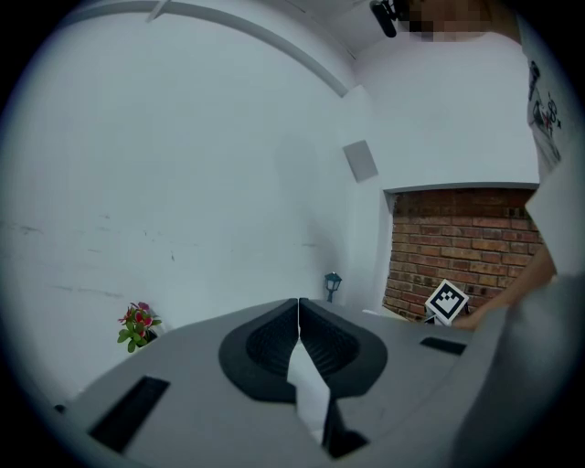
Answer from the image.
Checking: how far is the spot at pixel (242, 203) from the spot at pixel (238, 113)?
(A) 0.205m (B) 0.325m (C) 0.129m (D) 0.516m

B

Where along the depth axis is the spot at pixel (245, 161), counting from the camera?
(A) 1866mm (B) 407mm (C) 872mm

B

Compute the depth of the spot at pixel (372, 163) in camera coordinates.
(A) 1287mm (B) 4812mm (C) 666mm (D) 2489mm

C

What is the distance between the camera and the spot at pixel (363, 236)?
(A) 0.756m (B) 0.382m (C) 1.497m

A

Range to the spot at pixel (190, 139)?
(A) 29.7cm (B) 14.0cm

A

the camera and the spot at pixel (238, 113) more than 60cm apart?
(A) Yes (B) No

B

